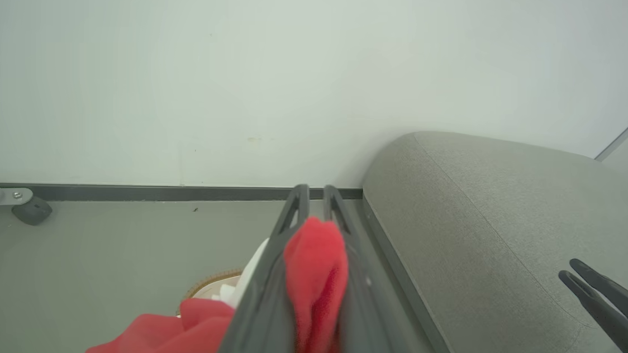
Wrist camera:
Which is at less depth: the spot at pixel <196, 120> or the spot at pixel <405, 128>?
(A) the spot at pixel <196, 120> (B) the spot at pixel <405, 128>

(A) the spot at pixel <196, 120>

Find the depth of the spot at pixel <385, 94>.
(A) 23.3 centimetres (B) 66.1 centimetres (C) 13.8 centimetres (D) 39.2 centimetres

(B) 66.1 centimetres

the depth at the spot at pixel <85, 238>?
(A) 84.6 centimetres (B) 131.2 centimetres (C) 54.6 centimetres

(C) 54.6 centimetres

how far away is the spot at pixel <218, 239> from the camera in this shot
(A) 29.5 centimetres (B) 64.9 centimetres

(B) 64.9 centimetres

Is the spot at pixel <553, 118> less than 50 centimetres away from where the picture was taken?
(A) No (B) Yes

(A) No

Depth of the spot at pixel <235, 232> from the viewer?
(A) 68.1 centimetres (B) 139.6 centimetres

(A) 68.1 centimetres

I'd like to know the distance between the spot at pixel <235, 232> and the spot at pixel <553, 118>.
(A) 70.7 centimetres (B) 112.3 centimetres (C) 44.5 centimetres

(B) 112.3 centimetres

